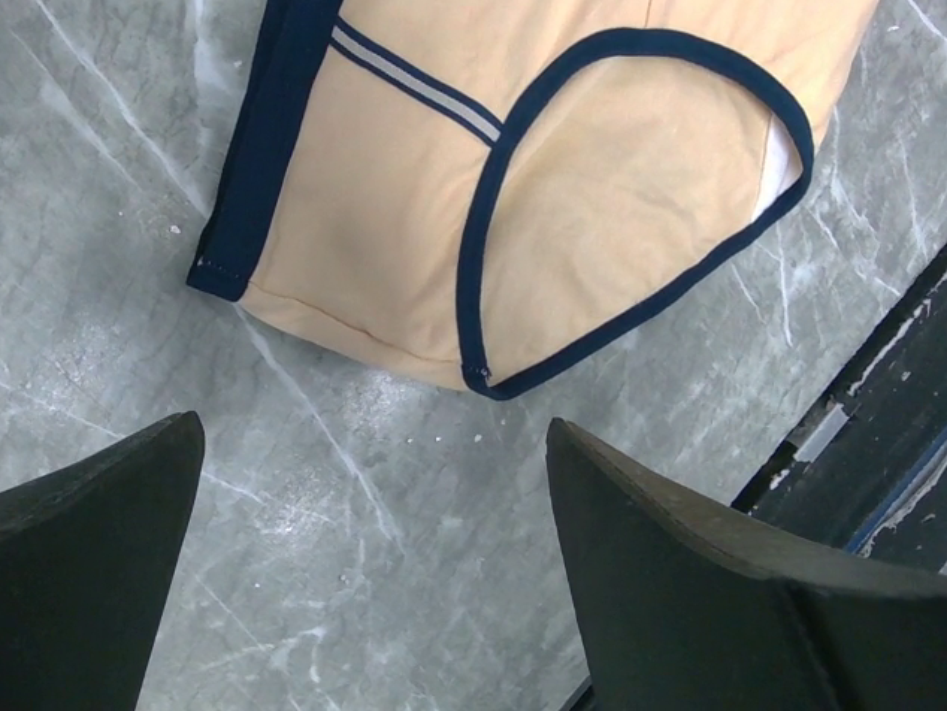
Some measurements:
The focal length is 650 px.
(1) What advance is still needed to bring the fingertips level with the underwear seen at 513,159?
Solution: 107 mm
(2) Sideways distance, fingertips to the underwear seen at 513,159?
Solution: right by 43 mm
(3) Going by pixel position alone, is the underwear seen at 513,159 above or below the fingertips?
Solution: above
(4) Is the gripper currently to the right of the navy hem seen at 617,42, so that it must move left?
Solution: no
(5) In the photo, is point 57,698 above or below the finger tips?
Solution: below
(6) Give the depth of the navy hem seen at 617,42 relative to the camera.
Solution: 210 mm
